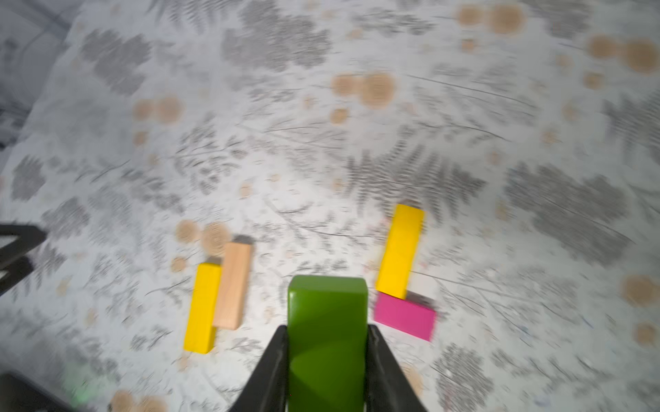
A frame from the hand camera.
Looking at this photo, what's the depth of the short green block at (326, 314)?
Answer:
84 millimetres
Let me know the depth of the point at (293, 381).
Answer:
85 millimetres
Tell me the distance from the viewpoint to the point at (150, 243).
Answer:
299 millimetres
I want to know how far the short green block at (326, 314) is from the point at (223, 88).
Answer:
326 millimetres
